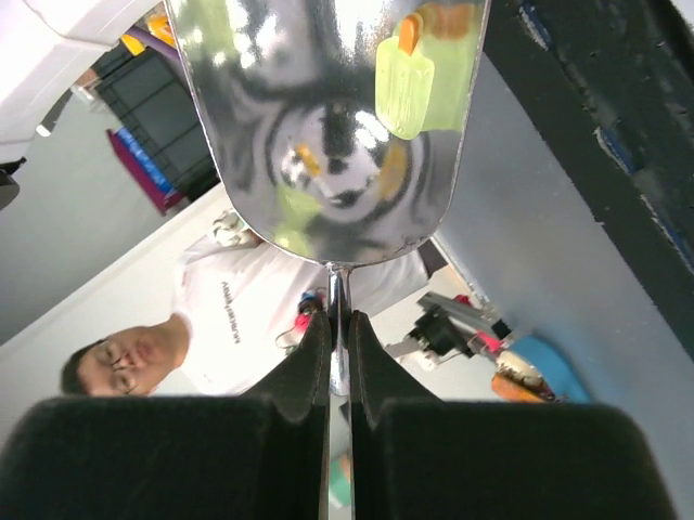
Give the depth of point (185, 127) relative to the camera. Answer in centimetres. Digits only.

201

Okay, point (45, 281) versus point (543, 35): which one's closer to the camera?

point (543, 35)

How far apart, point to point, are point (45, 281) and point (185, 127) in centimetres? Digits only.

118

Can you measure point (543, 35) to point (111, 204) in centimetres? Digits only.

247

Say the depth of point (100, 324). Answer in centimetres. Digits only.

216

